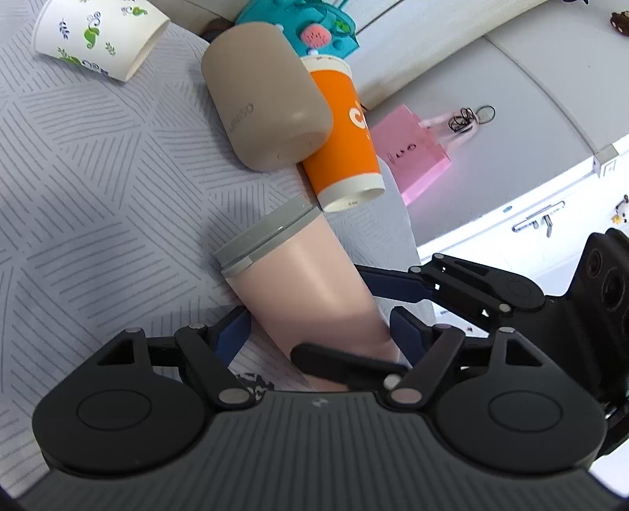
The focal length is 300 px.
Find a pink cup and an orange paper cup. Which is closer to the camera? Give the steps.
Pink cup: pixel (289, 268), depth ≈ 12.4 cm
Orange paper cup: pixel (344, 171), depth ≈ 22.6 cm
Comparison: 12.4 < 22.6
Closer: pink cup
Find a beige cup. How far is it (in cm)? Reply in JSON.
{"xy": [276, 116], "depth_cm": 16.4}
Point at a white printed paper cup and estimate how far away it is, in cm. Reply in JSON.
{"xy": [110, 38], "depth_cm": 10.0}
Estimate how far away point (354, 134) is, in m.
0.228
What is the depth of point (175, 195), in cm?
15.3
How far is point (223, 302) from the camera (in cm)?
15.1
